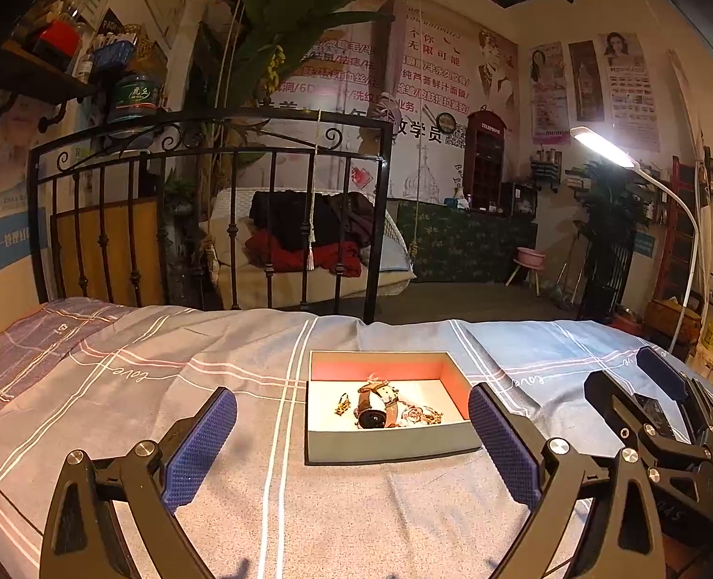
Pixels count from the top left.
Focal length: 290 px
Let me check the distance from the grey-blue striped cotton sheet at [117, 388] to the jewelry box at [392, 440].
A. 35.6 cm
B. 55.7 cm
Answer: A
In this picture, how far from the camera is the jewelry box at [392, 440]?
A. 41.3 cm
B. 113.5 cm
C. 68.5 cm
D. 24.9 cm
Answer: D
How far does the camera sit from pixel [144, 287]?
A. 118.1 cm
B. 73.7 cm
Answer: B
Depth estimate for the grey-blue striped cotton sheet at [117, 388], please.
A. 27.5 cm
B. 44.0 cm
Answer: A
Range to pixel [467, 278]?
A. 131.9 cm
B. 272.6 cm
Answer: B
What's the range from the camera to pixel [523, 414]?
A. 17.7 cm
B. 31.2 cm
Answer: B
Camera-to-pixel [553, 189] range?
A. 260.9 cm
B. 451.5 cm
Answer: A
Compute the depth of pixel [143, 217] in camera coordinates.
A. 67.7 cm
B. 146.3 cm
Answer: A
